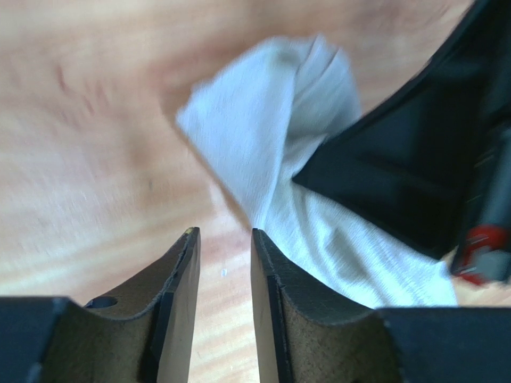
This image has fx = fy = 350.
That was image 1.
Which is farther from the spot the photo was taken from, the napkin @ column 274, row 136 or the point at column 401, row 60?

The point at column 401, row 60.

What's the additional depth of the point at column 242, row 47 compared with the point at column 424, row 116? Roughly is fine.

Approx. 0.05 metres.

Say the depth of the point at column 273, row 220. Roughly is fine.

Approx. 0.19 metres.

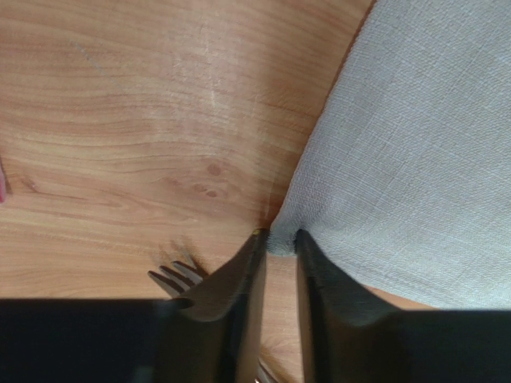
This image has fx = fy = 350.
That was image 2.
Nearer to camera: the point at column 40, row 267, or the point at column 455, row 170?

The point at column 455, row 170.

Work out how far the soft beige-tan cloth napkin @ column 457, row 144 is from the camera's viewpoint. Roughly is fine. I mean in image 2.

Approx. 0.12 metres.

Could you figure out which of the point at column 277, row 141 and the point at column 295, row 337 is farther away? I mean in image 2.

The point at column 295, row 337.

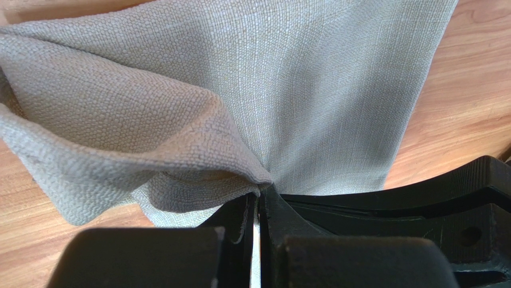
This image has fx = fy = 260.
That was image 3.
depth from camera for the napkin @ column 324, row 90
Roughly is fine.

Approx. 0.13 metres.

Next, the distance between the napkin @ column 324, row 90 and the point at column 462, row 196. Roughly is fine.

Approx. 0.07 metres.

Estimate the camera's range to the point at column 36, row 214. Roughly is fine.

Approx. 0.11 metres.

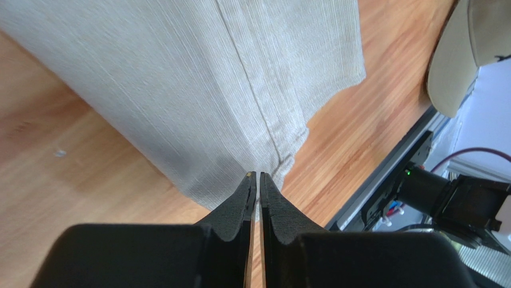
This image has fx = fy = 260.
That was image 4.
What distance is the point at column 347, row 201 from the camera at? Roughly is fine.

Approx. 0.33 metres.

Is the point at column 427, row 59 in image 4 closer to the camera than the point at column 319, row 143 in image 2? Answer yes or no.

No.

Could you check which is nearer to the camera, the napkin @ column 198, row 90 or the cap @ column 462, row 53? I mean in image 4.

The napkin.

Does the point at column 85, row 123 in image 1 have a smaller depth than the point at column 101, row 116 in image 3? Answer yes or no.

No.

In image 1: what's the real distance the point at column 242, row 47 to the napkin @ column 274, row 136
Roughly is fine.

Approx. 0.05 metres.

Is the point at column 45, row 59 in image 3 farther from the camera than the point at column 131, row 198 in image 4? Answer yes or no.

No.

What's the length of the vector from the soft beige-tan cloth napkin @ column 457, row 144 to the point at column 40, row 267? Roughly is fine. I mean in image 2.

Approx. 0.20 metres.

